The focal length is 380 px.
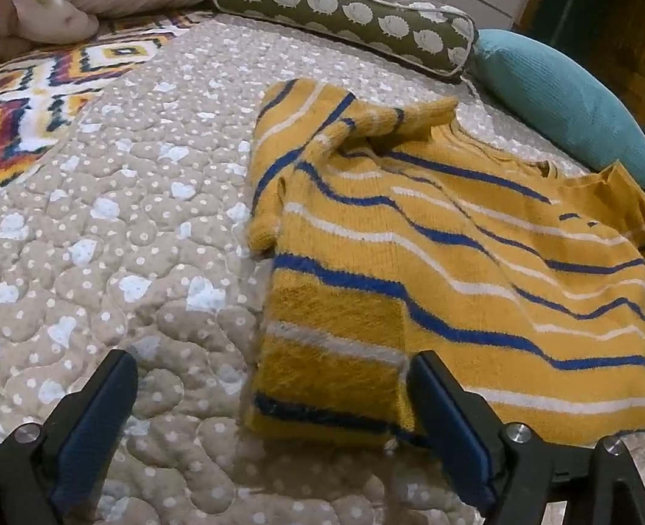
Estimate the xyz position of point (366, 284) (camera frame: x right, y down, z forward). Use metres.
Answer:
(0.013, 0.007, 0.113)

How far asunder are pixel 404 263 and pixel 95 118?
19.8cm

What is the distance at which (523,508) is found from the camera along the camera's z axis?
2.00 inches

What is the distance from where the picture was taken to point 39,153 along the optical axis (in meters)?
0.161

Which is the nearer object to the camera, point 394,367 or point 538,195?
point 394,367

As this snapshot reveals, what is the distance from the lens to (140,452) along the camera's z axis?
8.9 cm

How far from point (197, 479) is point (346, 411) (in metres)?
0.047

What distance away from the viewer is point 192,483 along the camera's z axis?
89 mm

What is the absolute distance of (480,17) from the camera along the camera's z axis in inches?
64.62

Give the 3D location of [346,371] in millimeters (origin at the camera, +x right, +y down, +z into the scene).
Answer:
(7, 29, 99)

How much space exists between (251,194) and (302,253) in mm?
85

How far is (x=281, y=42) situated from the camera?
0.409m

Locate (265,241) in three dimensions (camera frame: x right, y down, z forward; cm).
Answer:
(-2.2, -0.8, 14.7)

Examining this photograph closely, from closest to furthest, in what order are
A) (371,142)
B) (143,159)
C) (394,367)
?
(394,367), (143,159), (371,142)

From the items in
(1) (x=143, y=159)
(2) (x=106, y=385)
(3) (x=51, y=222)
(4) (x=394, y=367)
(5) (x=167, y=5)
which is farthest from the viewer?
(5) (x=167, y=5)

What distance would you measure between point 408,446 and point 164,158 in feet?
0.581

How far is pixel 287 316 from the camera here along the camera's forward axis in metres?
0.101

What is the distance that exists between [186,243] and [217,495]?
101 millimetres

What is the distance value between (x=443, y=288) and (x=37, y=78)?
32.9cm

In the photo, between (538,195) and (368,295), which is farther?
(538,195)

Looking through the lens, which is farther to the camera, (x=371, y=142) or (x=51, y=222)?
(x=371, y=142)

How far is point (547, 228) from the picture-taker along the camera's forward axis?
0.660 ft

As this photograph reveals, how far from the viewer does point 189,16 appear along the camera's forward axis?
0.448 m
